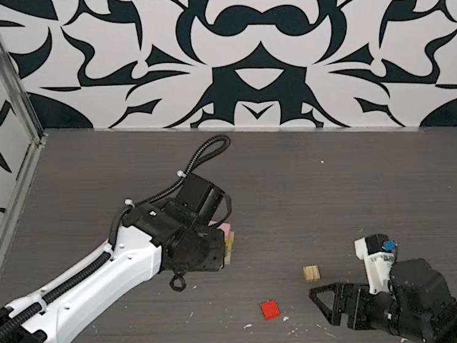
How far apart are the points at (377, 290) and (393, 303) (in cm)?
3.3
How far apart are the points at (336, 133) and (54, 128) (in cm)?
76.4
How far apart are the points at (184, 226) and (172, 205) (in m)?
0.07
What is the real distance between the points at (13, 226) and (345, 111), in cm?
87.4
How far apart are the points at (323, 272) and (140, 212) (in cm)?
49.3
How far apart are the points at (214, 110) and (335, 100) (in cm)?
31.8
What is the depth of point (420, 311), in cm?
61.9
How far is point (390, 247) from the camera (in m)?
0.72
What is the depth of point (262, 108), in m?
1.23
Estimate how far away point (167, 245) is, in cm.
58.3
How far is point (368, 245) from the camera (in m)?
0.74
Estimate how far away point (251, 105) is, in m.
1.23
